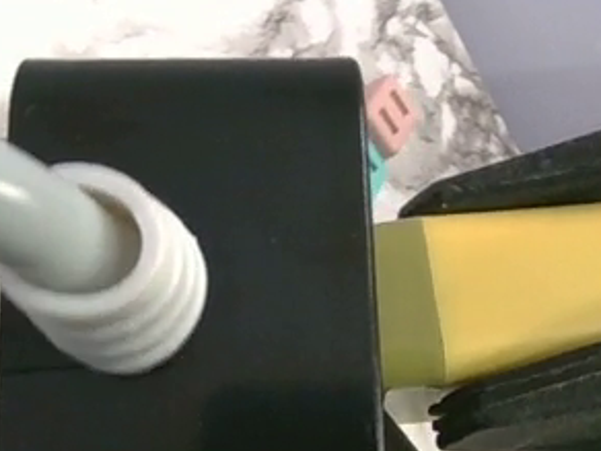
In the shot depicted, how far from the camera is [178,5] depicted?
43.9 cm

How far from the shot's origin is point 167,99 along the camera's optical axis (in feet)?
0.268

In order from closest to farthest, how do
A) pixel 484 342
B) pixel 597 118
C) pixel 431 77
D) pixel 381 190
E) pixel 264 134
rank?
pixel 264 134 < pixel 484 342 < pixel 381 190 < pixel 431 77 < pixel 597 118

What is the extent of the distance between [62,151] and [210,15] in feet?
1.273

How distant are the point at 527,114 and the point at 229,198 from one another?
690 millimetres

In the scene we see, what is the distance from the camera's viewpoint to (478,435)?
0.426ft

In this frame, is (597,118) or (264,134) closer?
(264,134)

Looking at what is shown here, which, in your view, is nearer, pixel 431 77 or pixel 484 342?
pixel 484 342

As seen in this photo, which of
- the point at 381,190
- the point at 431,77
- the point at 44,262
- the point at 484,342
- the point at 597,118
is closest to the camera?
the point at 44,262

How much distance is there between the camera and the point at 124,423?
0.073 meters

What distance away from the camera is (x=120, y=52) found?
39.5 cm

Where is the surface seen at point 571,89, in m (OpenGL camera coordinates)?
(0.212, 0.105, -0.715)

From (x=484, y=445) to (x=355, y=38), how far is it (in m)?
0.453

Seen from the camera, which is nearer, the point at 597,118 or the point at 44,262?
the point at 44,262

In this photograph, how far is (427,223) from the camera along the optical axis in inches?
5.34

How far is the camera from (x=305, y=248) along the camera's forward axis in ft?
0.253

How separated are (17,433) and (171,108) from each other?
3.2 centimetres

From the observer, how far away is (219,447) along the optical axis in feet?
0.239

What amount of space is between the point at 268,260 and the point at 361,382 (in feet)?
0.043

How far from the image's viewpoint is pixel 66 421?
0.245 feet

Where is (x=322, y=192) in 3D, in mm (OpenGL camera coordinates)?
(2, 3, -80)

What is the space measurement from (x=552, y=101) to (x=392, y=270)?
0.630m

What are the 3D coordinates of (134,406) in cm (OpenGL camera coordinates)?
(-1.4, -1.5, -7.3)
